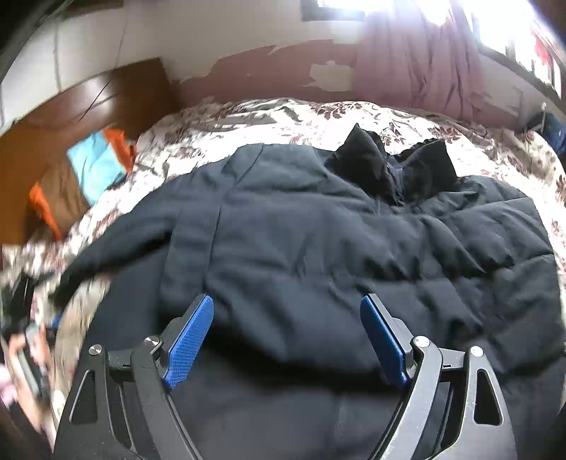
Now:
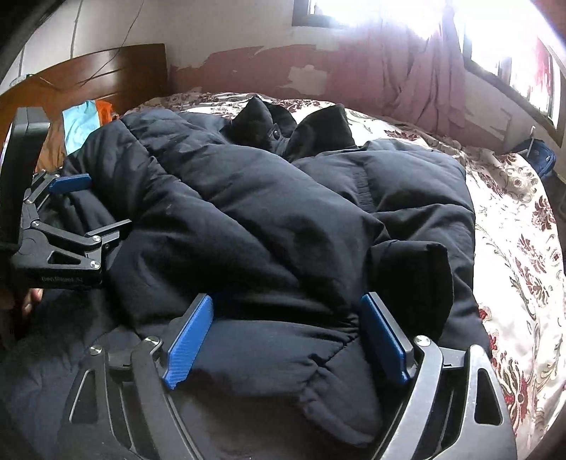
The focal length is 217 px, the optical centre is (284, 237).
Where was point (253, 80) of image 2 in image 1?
[271, 82]
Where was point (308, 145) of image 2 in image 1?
[429, 184]
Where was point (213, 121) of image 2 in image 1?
[314, 153]
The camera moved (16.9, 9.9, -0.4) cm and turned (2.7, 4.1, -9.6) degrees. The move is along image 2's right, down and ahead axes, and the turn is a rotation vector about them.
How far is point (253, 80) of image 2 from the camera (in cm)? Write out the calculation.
Same point in image 1: (271, 82)
Lens distortion: too large to triangulate
Estimated depth ≈ 93.8 cm
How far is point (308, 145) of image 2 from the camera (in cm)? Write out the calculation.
Same point in image 1: (429, 184)
Lens distortion: too large to triangulate
Estimated depth ≈ 28.5 cm
